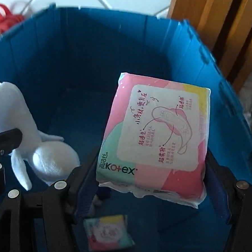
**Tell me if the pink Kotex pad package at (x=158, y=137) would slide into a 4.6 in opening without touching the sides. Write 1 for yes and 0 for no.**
1

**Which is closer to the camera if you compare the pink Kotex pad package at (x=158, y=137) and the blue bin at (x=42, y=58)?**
pink Kotex pad package

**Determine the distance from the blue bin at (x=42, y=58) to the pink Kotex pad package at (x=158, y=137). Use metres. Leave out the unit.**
0.393

